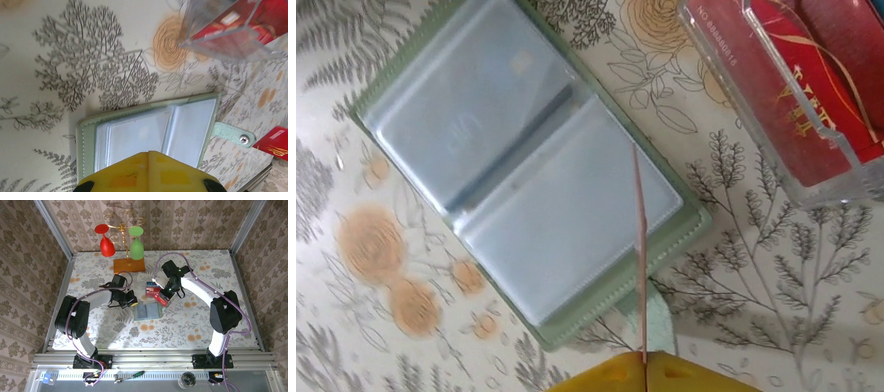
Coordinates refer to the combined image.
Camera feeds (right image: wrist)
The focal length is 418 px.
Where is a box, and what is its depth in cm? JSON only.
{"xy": [877, 173], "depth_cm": 14.7}
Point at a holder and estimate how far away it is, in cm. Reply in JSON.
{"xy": [521, 162], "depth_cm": 19.1}
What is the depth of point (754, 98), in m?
0.166
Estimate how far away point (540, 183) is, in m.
0.191
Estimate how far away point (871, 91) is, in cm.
13.5
